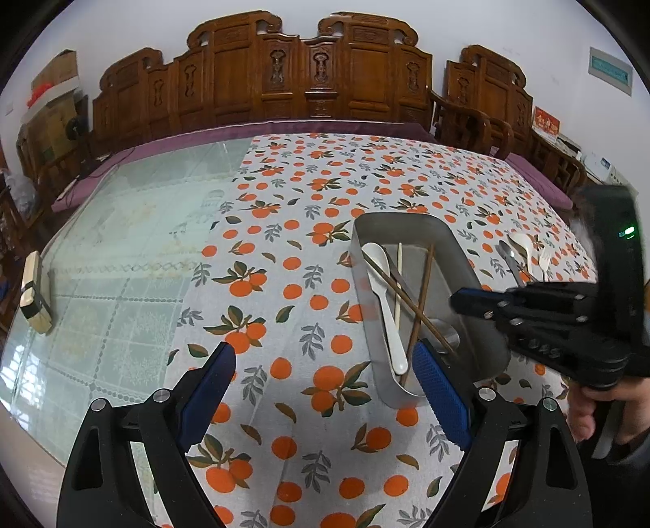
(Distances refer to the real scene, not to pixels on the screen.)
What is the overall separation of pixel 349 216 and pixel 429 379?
0.981ft

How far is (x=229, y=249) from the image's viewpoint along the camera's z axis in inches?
12.34

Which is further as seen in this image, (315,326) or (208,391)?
(315,326)

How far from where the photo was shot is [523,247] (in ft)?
1.06

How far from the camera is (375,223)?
292mm

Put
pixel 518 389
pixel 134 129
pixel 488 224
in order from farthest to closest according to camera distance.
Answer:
pixel 134 129, pixel 488 224, pixel 518 389

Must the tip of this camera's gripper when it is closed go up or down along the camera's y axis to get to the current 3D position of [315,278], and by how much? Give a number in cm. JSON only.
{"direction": "up", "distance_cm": 3.3}

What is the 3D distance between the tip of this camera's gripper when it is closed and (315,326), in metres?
0.12

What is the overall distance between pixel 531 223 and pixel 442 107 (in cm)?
87.5

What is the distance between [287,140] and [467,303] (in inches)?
22.98

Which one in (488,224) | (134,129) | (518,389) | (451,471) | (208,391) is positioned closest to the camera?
(208,391)

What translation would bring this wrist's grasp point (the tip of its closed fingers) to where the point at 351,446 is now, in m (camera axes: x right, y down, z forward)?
(0.023, 0.108, 0.043)

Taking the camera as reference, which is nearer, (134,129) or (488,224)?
(488,224)

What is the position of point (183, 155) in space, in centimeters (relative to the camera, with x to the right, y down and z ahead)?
(-38.8, -33.1, 54.8)

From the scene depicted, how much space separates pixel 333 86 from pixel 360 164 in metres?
0.88

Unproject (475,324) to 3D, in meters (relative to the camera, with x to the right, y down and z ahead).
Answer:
(0.161, 0.052, 0.229)

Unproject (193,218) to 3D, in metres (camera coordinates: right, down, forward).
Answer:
(-0.215, -0.095, 0.363)

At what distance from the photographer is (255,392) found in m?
0.20

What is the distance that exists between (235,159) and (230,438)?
53.3cm

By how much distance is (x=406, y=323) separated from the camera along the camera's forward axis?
250mm

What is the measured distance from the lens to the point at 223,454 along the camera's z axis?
0.526 ft

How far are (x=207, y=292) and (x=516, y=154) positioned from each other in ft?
5.93

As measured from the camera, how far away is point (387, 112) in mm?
1071

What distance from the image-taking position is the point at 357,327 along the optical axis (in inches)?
9.82

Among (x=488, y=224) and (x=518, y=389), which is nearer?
(x=518, y=389)

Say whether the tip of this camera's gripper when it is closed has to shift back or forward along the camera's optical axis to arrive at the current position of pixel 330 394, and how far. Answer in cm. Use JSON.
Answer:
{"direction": "forward", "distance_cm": 7.3}

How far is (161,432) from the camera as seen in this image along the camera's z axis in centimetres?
5.3
